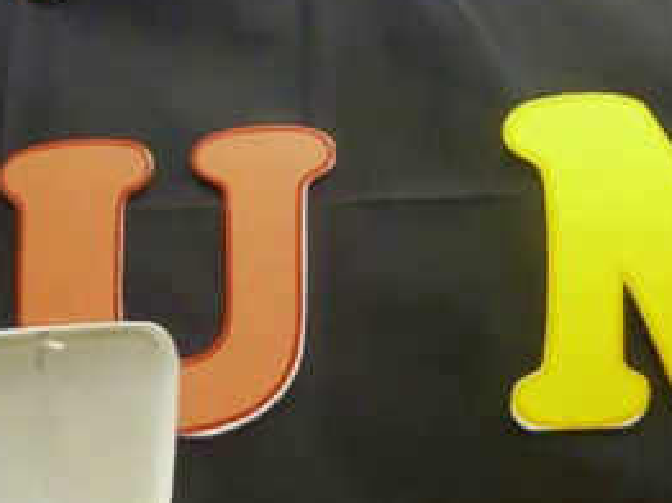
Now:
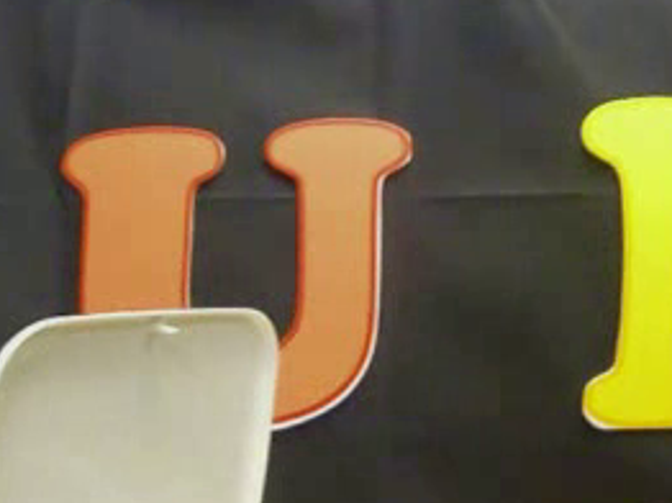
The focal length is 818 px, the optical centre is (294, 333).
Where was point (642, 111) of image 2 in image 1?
[564, 108]
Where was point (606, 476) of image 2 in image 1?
[541, 475]
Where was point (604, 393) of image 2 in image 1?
[531, 394]
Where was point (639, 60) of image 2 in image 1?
[562, 56]
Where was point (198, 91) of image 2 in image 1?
[128, 102]
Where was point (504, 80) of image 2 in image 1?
[427, 82]
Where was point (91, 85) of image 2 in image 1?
[24, 101]
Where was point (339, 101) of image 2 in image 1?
[265, 108]
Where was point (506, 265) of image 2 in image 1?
[430, 268]
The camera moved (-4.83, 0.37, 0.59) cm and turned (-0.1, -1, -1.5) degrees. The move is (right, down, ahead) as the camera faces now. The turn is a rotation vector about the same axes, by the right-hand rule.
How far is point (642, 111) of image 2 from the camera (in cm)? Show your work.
In image 1: (564, 108)
Lens distortion: too large to triangulate
Depth ~ 60.1 cm
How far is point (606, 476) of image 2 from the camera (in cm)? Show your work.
In image 1: (541, 475)
Lens distortion: too large to triangulate
Depth ~ 62.7 cm
